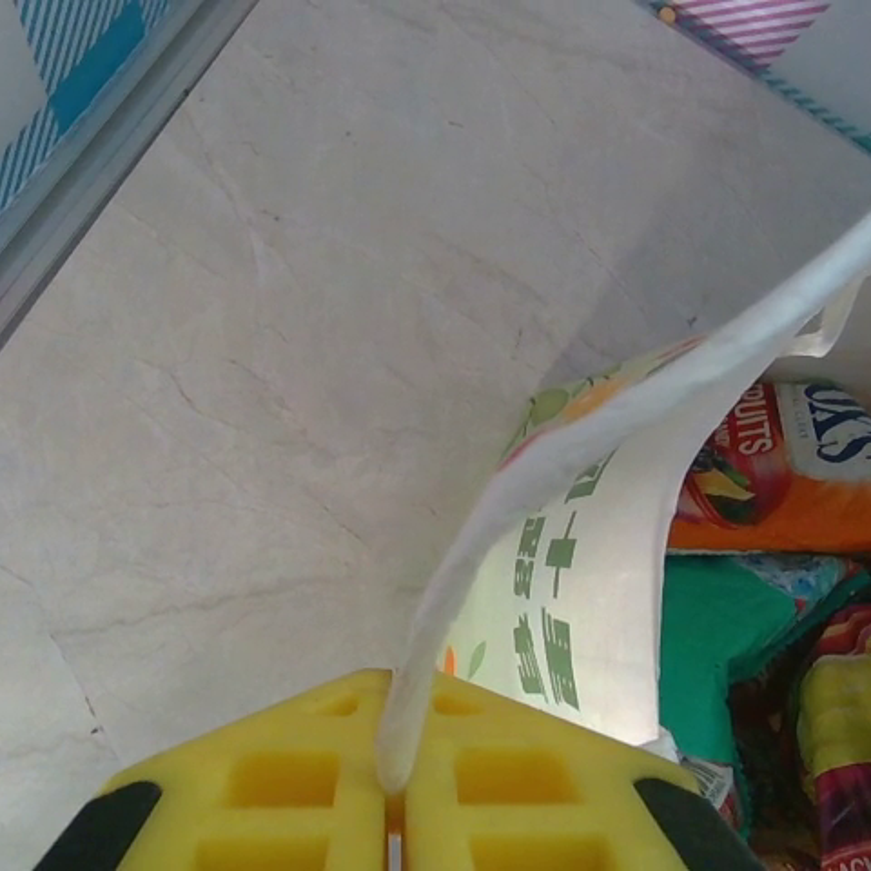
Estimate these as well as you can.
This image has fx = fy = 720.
Q: Which side of the fingers is the orange packet on, and how far over? Tell me briefly.
A: It's 13.2 cm to the right.
Q: If we only count the gripper's forward direction, how far is the orange packet from the fingertips? Tell me briefly.
A: I'd say 12.4 cm.
